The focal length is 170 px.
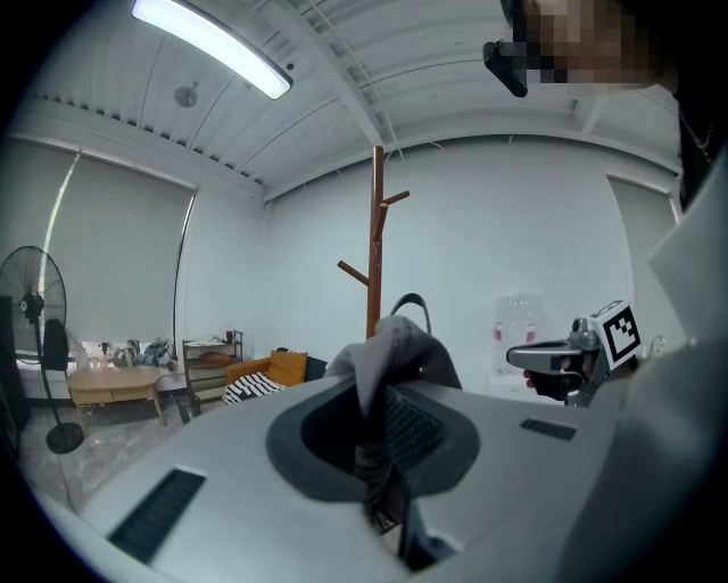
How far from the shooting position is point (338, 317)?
5.026 ft

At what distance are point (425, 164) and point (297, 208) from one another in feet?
5.17

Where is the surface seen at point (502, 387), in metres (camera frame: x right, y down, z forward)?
(0.787, 0.552, 0.754)

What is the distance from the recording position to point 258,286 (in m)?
2.14

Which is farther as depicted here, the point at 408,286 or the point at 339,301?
the point at 339,301

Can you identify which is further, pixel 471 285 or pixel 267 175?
pixel 267 175

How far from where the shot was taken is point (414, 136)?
1164 mm

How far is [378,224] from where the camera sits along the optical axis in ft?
1.21

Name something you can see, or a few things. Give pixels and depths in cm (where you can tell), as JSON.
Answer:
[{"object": "cap", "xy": [393, 347]}, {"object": "rack", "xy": [375, 249], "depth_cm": 40.2}]

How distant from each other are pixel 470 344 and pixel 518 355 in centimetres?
101.4

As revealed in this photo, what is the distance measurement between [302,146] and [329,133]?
0.35 m

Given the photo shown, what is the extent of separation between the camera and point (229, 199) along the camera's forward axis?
67.91 inches

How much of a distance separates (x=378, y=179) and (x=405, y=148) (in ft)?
5.11

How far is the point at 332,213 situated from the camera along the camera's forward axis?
5.608 feet

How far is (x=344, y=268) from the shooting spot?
40.5 cm

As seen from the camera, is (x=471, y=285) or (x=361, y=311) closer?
(x=471, y=285)

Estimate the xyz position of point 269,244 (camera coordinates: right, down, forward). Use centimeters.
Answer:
(-133.8, -66.2, 215.8)

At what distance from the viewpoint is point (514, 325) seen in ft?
2.63
